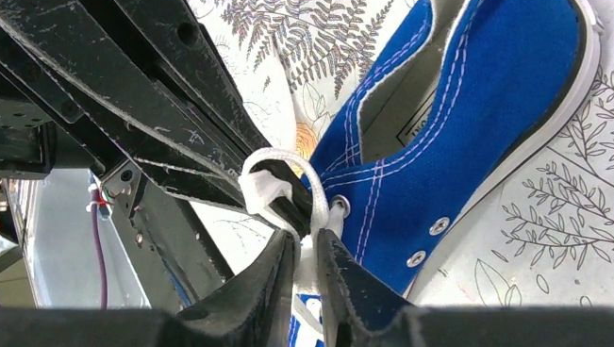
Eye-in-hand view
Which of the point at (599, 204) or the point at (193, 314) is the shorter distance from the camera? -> the point at (193, 314)
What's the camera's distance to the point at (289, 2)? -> 262 mm
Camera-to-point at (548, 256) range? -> 158 mm
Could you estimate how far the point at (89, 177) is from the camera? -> 547 mm
